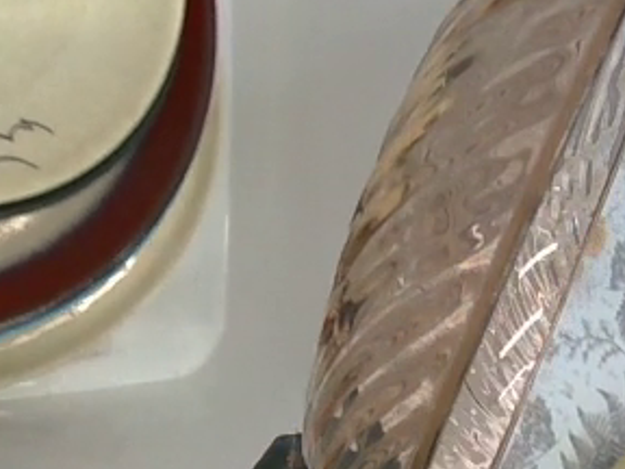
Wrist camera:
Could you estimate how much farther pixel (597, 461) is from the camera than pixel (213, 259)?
~26.5 centimeters
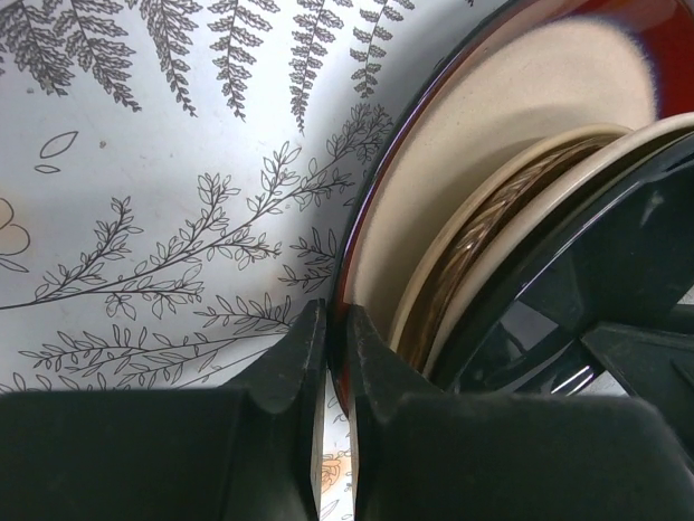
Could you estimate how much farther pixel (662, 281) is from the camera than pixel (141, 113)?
~9.7 centimeters
